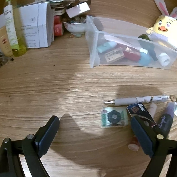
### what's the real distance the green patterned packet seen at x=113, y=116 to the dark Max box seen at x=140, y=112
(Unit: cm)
3.9

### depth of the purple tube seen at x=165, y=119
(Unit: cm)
10.6

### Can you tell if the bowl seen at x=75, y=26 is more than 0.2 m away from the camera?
yes

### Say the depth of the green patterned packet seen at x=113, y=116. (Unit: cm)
11.9

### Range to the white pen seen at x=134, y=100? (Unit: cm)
13.9

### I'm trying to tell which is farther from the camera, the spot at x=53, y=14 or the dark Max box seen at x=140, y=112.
spot at x=53, y=14

